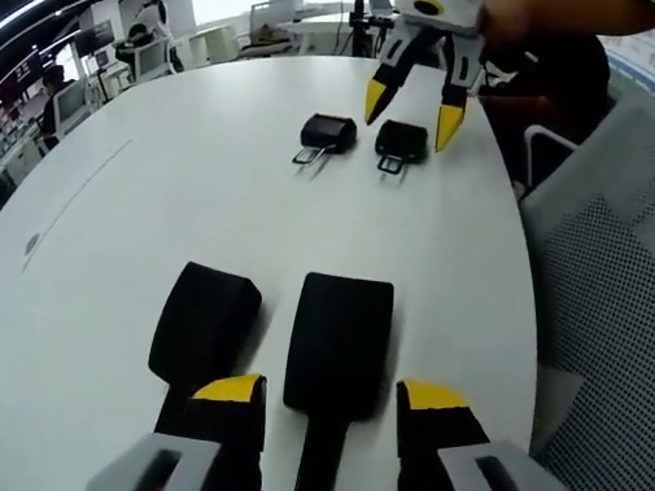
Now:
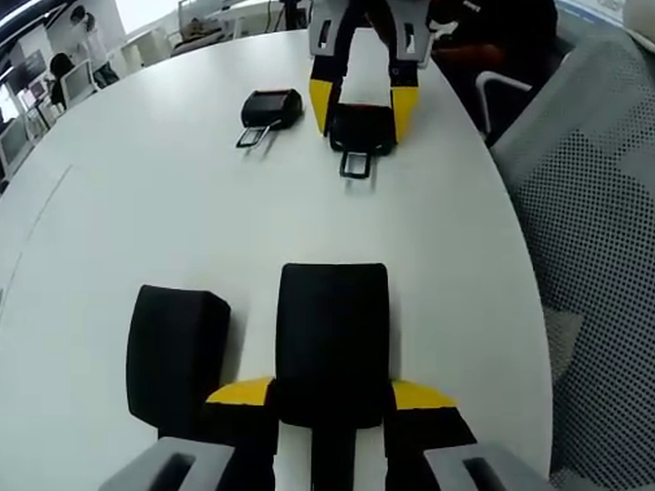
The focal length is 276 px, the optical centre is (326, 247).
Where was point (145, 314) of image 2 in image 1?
[185, 288]
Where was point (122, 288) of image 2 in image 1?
[161, 262]
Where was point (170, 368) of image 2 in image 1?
[196, 338]
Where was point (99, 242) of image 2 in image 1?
[146, 217]
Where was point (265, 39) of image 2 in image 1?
[330, 61]
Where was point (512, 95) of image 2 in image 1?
[558, 152]
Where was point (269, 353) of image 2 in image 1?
[284, 343]
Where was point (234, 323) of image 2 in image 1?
[262, 310]
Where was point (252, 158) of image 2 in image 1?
[304, 175]
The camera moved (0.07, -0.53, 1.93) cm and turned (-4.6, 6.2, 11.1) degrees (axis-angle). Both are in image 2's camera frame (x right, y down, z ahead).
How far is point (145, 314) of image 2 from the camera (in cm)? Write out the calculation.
Match in image 1: (185, 288)
Lens distortion: too large to triangulate
Estimated depth ≈ 11.5 cm
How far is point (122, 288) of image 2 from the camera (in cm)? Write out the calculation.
Match in image 1: (161, 262)
Lens distortion: too large to triangulate
Estimated depth ≈ 16.0 cm
